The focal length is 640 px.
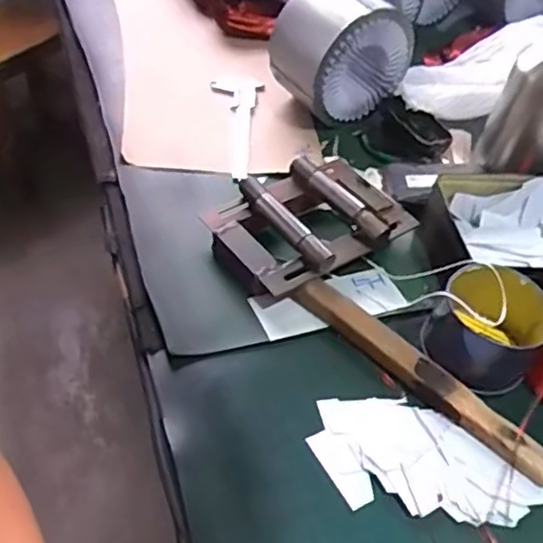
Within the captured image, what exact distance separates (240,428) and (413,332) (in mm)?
210

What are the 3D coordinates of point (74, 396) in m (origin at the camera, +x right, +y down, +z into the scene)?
(-0.432, 0.274, 1.395)

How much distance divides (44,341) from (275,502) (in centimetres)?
117.5

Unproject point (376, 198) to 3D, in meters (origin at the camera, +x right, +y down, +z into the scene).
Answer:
(0.116, -0.081, 0.721)

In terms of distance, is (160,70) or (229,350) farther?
(160,70)

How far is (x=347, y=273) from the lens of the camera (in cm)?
67.2

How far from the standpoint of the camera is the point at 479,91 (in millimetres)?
842

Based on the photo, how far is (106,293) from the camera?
6.018 ft

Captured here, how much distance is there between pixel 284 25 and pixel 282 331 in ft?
1.404

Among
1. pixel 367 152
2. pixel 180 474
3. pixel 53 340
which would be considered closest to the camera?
pixel 180 474

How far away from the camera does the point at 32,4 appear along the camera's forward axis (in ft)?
5.473

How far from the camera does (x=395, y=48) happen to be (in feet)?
2.718

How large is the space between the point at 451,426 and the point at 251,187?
310mm

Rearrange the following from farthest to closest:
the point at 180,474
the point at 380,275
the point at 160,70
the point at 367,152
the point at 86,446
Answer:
the point at 86,446 > the point at 160,70 > the point at 367,152 > the point at 380,275 > the point at 180,474

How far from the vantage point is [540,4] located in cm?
109.6

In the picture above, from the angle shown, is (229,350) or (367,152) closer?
(229,350)

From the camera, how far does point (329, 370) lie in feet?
1.930

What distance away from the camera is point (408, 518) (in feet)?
1.630

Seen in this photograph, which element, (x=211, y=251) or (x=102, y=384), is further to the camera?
(x=102, y=384)

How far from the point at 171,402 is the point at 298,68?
1.699 ft

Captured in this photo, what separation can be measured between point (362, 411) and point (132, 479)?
2.722ft

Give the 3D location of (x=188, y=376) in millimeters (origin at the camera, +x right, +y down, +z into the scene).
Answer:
(-74, 93, 564)

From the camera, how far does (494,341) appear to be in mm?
565
